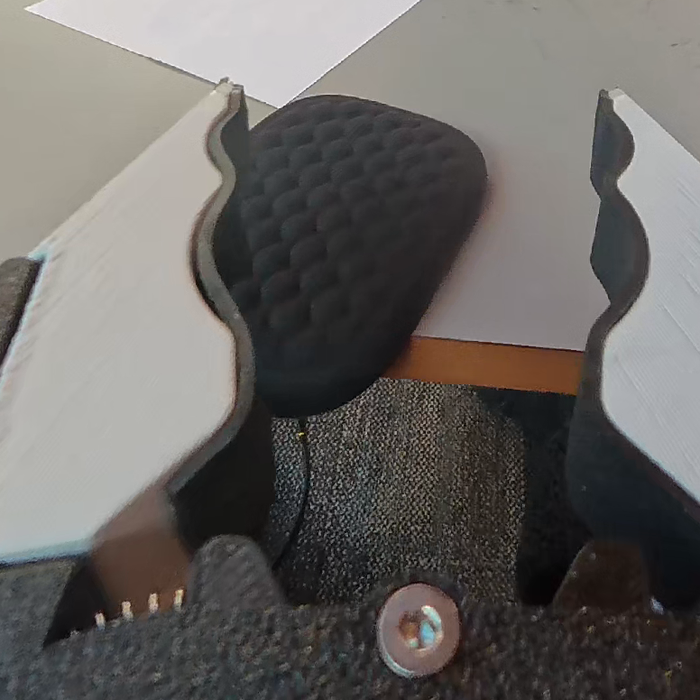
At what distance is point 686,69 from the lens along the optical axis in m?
0.42

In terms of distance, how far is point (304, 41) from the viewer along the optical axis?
0.45m

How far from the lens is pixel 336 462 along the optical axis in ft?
3.44

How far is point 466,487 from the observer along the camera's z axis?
102.2 cm

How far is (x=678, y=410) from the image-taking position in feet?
0.24

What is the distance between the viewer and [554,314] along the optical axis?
1.020 ft

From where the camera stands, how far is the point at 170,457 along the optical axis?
75mm

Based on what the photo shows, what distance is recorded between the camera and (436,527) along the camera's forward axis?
3.262 feet

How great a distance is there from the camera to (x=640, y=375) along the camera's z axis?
0.08 metres
